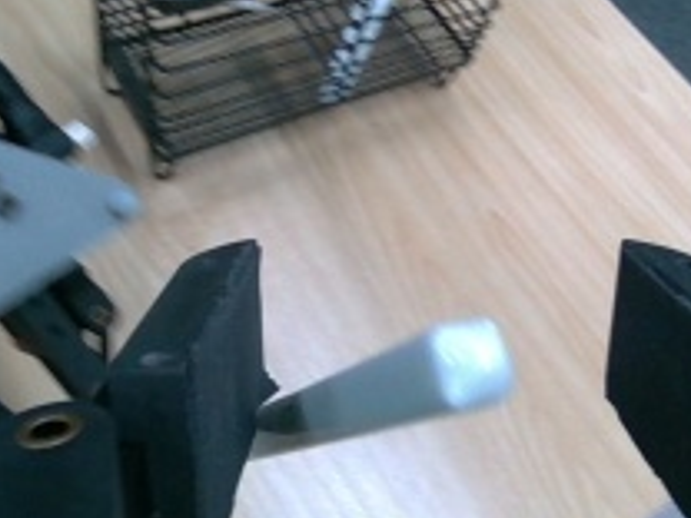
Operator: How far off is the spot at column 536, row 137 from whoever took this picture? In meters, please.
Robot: ~0.452 meters
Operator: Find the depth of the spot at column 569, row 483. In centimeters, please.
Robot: ~34.4 centimeters
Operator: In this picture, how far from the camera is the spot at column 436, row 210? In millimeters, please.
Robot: ~409 millimeters
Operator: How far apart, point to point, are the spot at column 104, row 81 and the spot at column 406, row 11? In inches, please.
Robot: ~7.9 inches
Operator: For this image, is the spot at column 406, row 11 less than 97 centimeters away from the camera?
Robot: yes
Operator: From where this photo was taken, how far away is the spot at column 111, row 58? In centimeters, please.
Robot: ~37.4 centimeters
